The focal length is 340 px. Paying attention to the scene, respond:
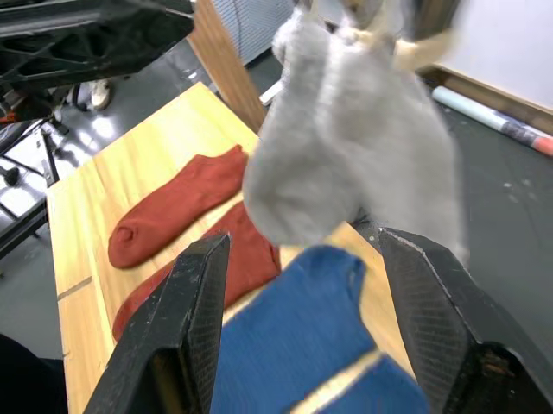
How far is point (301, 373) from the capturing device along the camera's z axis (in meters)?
0.26

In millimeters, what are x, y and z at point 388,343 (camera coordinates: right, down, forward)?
(80, 99, 243)

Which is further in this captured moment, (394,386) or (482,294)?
(394,386)

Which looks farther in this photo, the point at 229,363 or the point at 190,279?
the point at 229,363

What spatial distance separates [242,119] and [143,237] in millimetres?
218

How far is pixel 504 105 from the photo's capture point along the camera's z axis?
1.01 metres

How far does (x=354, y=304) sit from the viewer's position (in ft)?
0.87

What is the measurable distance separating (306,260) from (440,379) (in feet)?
0.75

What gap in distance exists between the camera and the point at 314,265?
29.4cm

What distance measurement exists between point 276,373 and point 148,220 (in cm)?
22.2

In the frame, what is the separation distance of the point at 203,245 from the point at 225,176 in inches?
11.80

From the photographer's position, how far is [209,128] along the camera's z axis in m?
0.46

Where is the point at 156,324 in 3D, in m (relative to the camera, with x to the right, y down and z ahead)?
(-0.023, 0.022, 0.063)

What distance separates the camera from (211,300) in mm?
77

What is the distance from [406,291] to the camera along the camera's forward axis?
0.09 metres

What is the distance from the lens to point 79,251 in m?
0.41

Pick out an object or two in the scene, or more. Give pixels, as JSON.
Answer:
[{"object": "grey socks", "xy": [345, 172]}]
